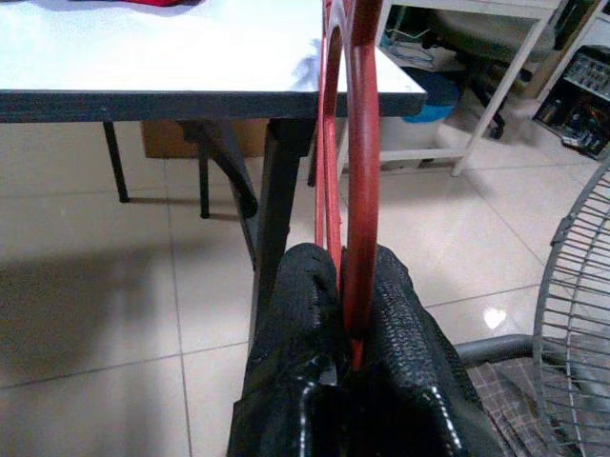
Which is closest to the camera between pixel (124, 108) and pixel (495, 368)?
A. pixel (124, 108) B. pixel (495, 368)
A. pixel (124, 108)
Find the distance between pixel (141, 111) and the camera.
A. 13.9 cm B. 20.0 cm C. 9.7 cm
B. 20.0 cm
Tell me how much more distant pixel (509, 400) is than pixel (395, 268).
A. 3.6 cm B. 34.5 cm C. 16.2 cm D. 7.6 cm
B. 34.5 cm
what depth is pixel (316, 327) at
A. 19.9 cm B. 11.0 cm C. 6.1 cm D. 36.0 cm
C. 6.1 cm
